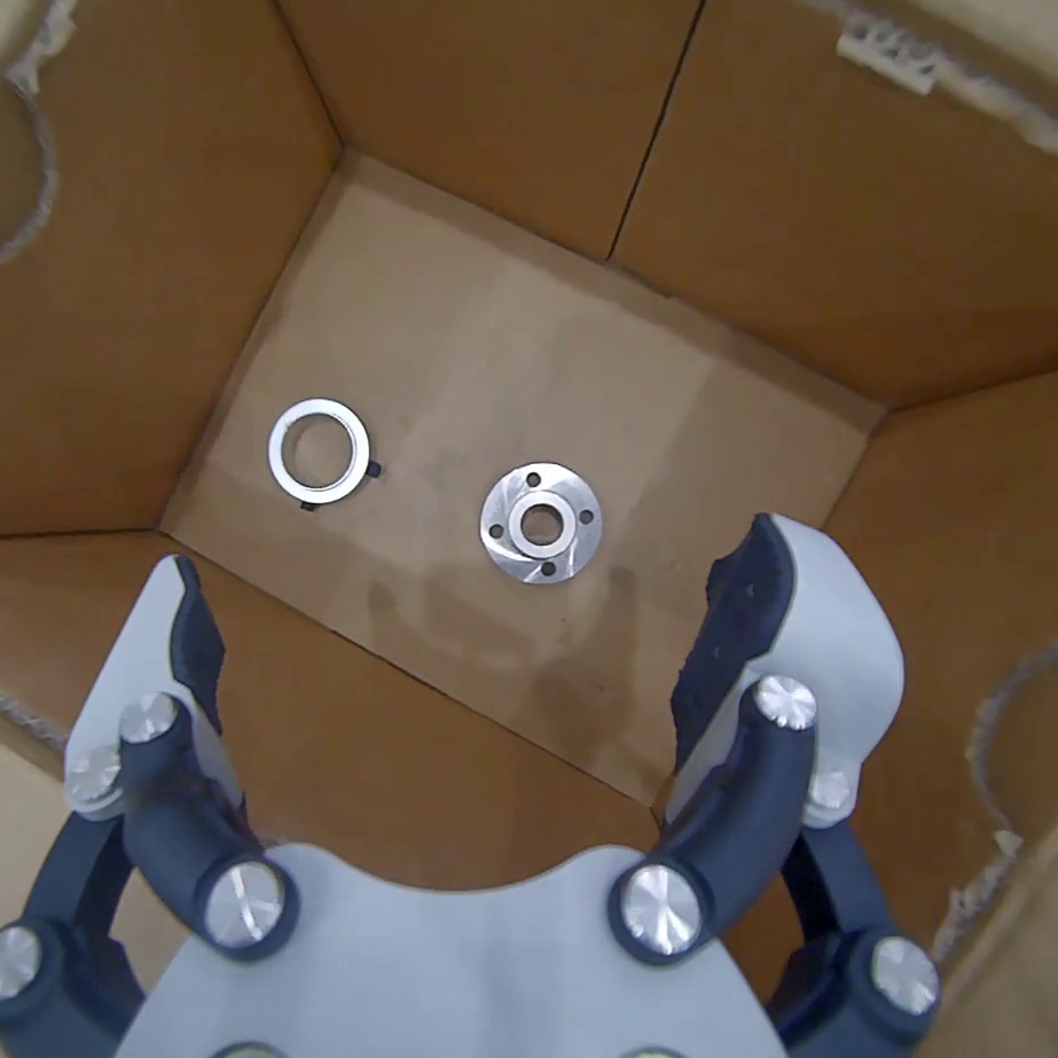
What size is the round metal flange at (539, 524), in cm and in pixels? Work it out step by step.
Actual size ≈ 5.7 cm
Edges: (498, 566), (584, 481)
Size in pixels = √((584 − 498)² + (566 − 481)²) = 121 px
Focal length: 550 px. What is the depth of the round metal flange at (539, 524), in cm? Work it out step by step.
Depth = focal length × actual size / size in pixels = 550 × 5.7 / 121 = 25.9 cm
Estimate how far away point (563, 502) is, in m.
0.25
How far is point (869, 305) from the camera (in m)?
0.19
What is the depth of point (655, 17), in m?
0.13
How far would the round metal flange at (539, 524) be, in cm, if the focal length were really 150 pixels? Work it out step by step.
Depth = focal length × actual size / size in pixels = 150 × 5.7 / 121 = 7.1 cm
